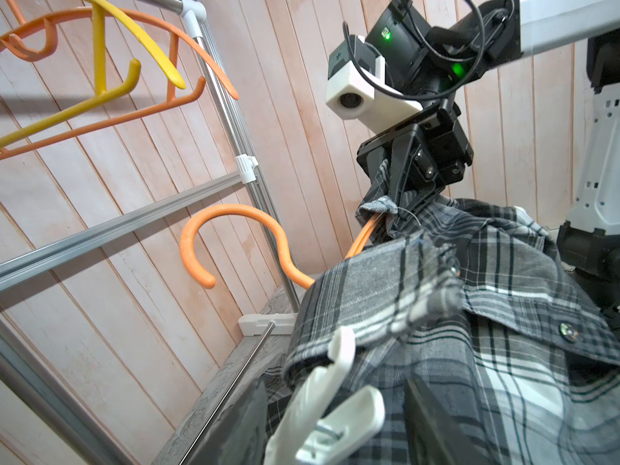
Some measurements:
> What planar nudge makes the fingers point straight at the white plastic clothespin located at (299,438), in metres? Roughly is fine. Just the number. Count right and up as positive.
[-0.01, 0.00]
> Let me know the depth of the white plastic clothespin located at (299,438). [metres] Roughly is fine. Just the number.
0.08
